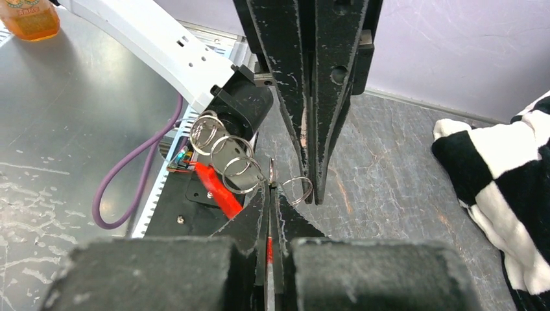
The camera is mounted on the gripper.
more distant: the spot at pixel x=126, y=203 or the spot at pixel x=183, y=106 - The spot at pixel x=183, y=106
estimated 3D distance, the spot at pixel x=432, y=46 to the spot at pixel x=427, y=111 - 5 inches
range to the spot at pixel x=510, y=214 - 16 inches
camera range to the spot at pixel x=427, y=111 - 24 inches
lens-to-spot at pixel x=441, y=92 distance - 27 inches
distance from camera to the spot at pixel x=505, y=54 - 23 inches
